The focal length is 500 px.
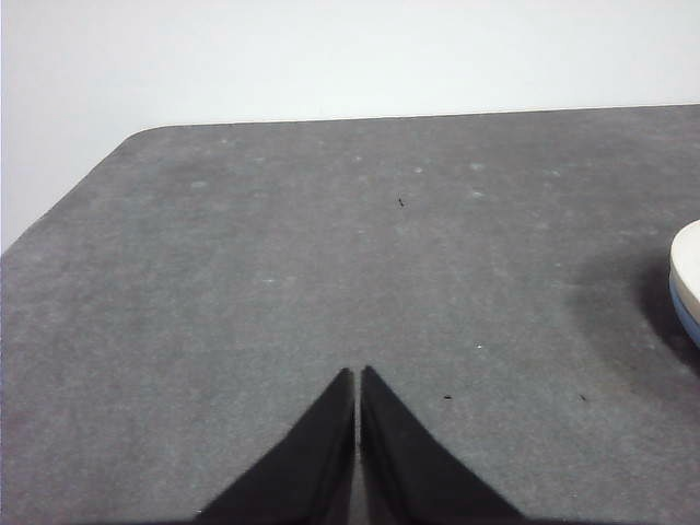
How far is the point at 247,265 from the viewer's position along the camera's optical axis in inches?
15.35

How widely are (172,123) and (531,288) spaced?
552 mm

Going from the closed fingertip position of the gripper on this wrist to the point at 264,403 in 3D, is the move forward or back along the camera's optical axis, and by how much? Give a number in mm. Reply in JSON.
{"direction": "forward", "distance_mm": 149}

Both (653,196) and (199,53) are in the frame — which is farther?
(199,53)

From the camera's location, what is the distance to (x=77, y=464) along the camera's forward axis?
0.243 m

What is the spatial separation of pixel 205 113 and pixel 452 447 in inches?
23.30

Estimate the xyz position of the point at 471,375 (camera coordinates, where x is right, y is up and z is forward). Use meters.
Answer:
(0.065, -0.064, 0.285)

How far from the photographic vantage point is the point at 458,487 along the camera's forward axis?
0.239 ft

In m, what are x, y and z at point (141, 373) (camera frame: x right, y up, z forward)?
(-0.127, -0.065, 0.293)

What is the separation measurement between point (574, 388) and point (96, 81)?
67.8 centimetres

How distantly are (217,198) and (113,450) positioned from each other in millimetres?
292

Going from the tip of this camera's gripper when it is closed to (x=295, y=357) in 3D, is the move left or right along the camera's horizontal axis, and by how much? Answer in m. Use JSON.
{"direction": "left", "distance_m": 0.039}

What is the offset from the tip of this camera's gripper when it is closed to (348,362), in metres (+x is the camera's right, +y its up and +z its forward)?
(-0.007, -0.030, 0.173)

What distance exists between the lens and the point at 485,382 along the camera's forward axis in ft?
0.920

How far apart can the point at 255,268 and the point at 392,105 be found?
1.310 feet

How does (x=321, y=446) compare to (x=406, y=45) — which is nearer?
(x=321, y=446)

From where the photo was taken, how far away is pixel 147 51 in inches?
25.37

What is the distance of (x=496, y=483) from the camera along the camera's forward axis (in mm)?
228

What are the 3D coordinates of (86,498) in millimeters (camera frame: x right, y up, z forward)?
(-124, -107, 227)

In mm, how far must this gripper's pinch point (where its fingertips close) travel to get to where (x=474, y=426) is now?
155

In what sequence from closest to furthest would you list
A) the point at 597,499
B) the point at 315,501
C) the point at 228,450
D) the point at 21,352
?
the point at 315,501 → the point at 597,499 → the point at 228,450 → the point at 21,352

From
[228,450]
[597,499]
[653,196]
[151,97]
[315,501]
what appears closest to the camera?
[315,501]

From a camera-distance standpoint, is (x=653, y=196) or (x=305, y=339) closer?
(x=305, y=339)

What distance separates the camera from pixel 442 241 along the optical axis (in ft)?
1.356

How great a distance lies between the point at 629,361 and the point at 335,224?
0.825 feet

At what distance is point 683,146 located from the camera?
57.8 cm

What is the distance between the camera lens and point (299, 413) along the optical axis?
26.5cm
